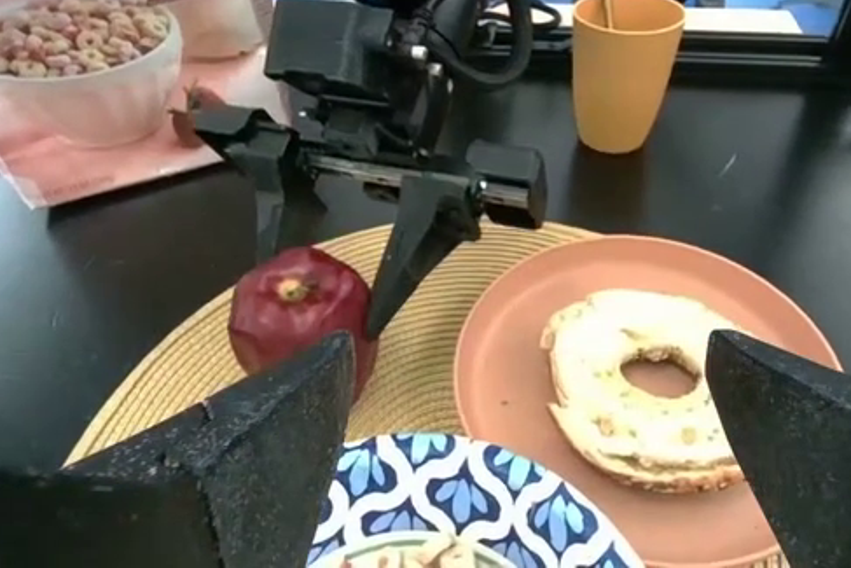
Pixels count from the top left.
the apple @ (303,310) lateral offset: Left 8 centimetres.
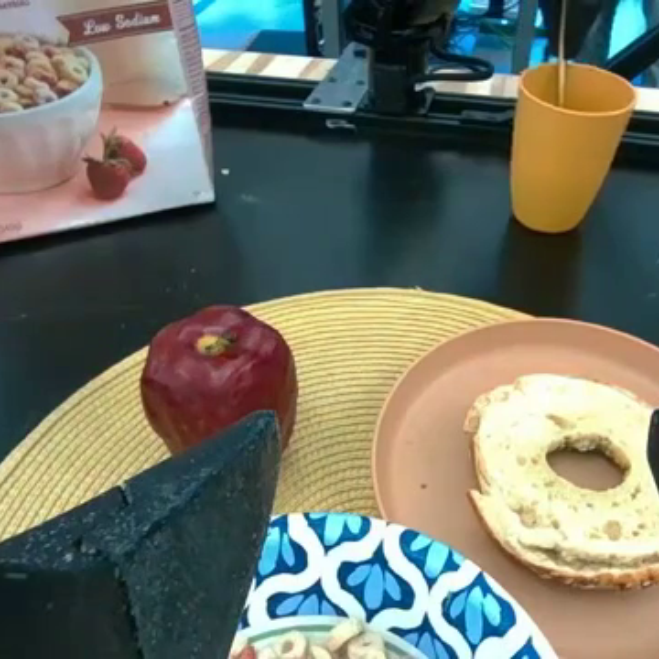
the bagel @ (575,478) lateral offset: Right 7 centimetres.
